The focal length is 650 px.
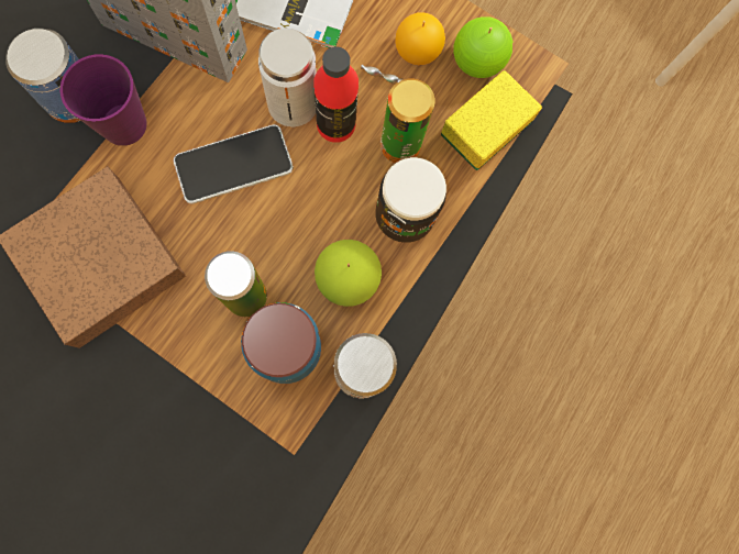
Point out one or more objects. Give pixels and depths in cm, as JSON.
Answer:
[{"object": "cup", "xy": [102, 97], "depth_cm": 82.4}, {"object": "sponge", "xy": [489, 120], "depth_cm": 83.4}, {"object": "jar", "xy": [280, 343], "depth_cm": 70.3}]

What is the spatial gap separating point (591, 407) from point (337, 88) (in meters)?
1.079

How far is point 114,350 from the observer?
0.792 meters

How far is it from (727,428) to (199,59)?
4.552 ft

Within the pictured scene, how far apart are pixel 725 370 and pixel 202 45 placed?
1368 millimetres

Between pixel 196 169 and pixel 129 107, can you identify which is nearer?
pixel 129 107

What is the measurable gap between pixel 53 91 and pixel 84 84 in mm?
38

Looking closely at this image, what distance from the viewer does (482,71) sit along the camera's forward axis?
2.777 feet

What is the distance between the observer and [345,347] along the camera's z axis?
26.97 inches

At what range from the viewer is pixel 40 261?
2.498 feet

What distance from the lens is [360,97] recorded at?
87.5 centimetres

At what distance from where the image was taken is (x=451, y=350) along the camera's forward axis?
59.95 inches

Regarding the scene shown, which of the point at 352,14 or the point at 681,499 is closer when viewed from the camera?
the point at 352,14

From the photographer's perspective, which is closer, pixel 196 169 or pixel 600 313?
pixel 196 169

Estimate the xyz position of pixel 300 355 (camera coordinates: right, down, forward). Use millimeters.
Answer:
(-74, 85, 701)

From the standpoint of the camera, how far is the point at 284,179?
846mm

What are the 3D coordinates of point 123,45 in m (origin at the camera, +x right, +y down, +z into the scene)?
(-0.334, -0.314, 0.874)

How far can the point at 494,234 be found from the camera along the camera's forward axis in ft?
5.197
